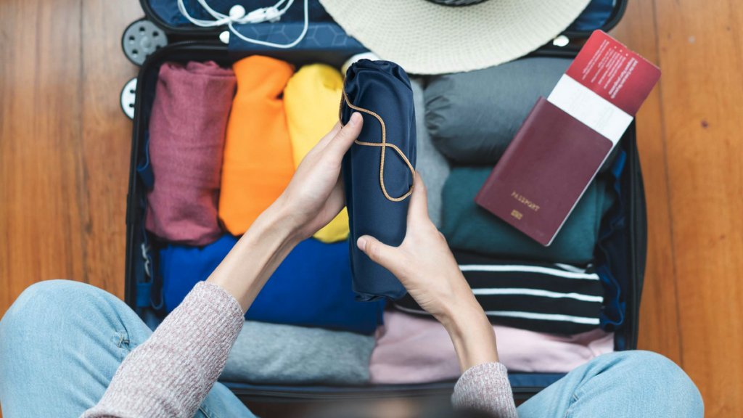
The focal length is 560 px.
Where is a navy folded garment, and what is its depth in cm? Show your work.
Position in the image: (368, 162)
Edges: (375, 298), (379, 62)
Size in pixels = sqrt((379 - 375)**2 + (298 - 62)**2) = 236 px
True size ~ 21.8 cm
Depth = focal length * true size / size in pixels = 560 * 21.8 / 236 = 51.7 cm
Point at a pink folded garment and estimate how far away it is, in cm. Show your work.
Position in the image: (440, 363)
Edges: (371, 352), (612, 350)
Size in pixels = sqrt((612 - 371)**2 + (352 - 350)**2) = 241 px
True size ~ 28.0 cm
Depth = focal length * true size / size in pixels = 560 * 28.0 / 241 = 65.1 cm
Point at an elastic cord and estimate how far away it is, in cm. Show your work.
Position in the image: (378, 144)
Edges: (344, 88), (408, 196)
Size in pixels = sqrt((408 - 344)**2 + (196 - 88)**2) = 126 px
True size ~ 11.4 cm
Depth = focal length * true size / size in pixels = 560 * 11.4 / 126 = 50.7 cm
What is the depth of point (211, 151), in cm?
63.2
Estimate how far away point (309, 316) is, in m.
0.636
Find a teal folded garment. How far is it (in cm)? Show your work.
Position in the image: (508, 237)
Edges: (444, 213), (597, 233)
Size in pixels = sqrt((597 - 444)**2 + (233 - 213)**2) = 154 px
True size ~ 17.7 cm
Depth = focal length * true size / size in pixels = 560 * 17.7 / 154 = 64.4 cm
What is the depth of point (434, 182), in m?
0.655
